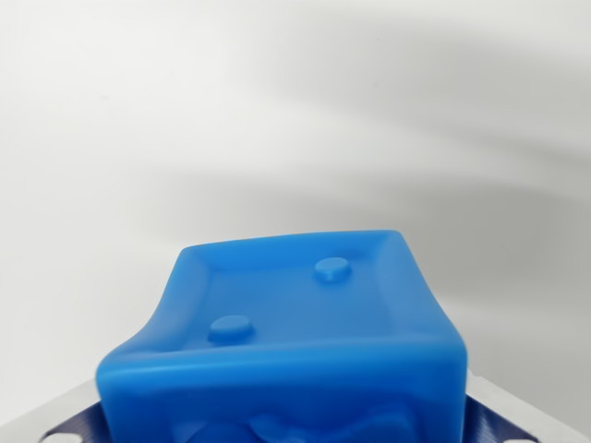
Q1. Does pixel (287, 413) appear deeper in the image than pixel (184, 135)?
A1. No.

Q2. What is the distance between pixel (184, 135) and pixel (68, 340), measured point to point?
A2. Roughly 136 mm in a straight line.

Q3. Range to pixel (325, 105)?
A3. Its depth is about 230 mm.

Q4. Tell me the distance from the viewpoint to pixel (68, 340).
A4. I'd say 266 mm.

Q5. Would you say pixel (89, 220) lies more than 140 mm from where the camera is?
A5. Yes.

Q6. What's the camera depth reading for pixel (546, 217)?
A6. That's 247 mm.

